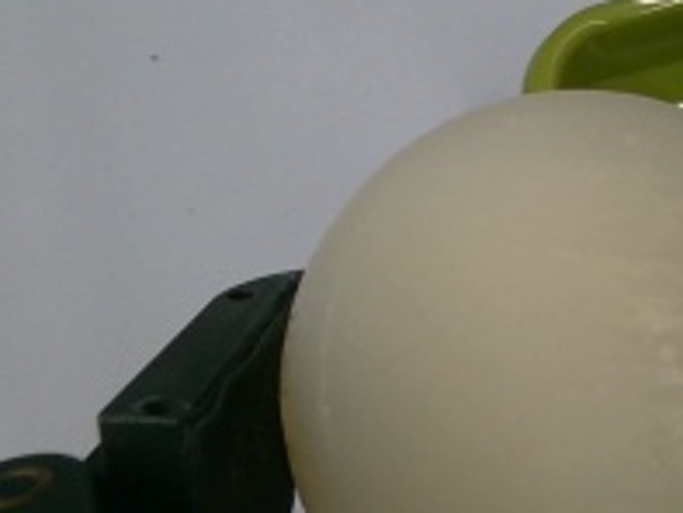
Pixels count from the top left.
**How far away does the cream ball at (x=587, y=376) sit from the point where this was shot? Answer in a sentence.**
I'd say 2.7 inches.

**distance the cream ball at (x=587, y=376) and pixel (x=663, y=254)
Tell me briefly.**
Around 0.6 inches.

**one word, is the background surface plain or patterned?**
Plain

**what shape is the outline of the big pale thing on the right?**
Round, with a smooth curved edge

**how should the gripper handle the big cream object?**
Grip it gently and evenly on opposite sides, since its smooth curved surface could slip.

